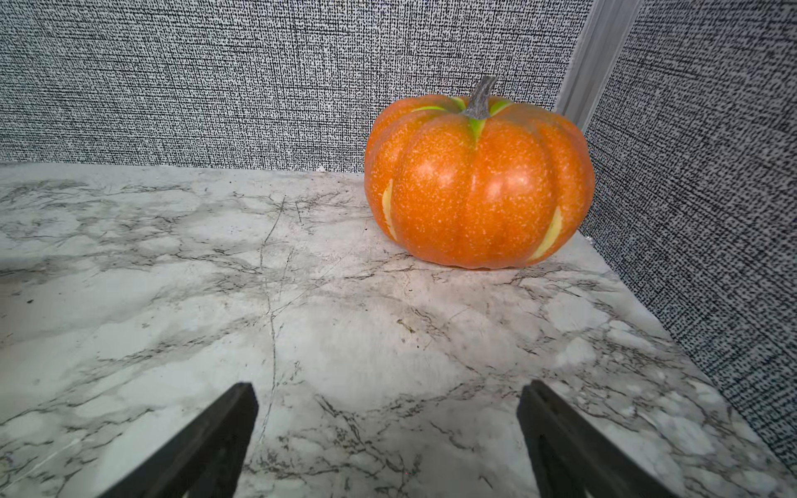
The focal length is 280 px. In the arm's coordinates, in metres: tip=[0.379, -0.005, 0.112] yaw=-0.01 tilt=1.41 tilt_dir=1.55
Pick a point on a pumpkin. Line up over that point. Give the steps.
Pumpkin: pixel (474, 194)
Where the gripper would land: below the picture
Error right in the picture: about 0.063 m
Error up in the picture: about 0.141 m
Picture right, in the arm's axes = (cos(yaw), sin(yaw)) = (cos(-0.01), sin(-0.01)) = (1.000, -0.010)
Picture up, in the arm's axes = (-sin(yaw), cos(yaw)) = (0.010, 1.000)
Move = error right * picture right + error up * picture up = 0.063 * (1.000, -0.010) + 0.141 * (0.010, 1.000) = (0.064, 0.140) m
New position = tip + move = (0.379, -0.005) + (0.064, 0.140) = (0.443, 0.135) m
Distance to move = sqrt(0.064^2 + 0.140^2) = 0.154 m
Lined up to begin with (within 0.02 m)? 0.154 >= 0.02, so no
